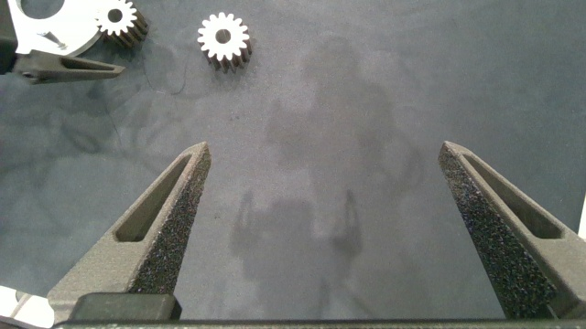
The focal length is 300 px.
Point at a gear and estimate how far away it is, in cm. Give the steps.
Location: (224, 37)
Opposite edges: (204, 53), (248, 29)
Apparent size = √((248 − 204)² + (53 − 29)²) = 50 px
Physical size ≈ 4.9 cm
Distance from the camera = focal length × physical size / apparent size = 300 × 4.9 / 50 = 29.4 cm
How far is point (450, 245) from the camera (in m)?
0.31
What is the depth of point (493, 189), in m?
0.10
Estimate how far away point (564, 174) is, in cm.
32.2
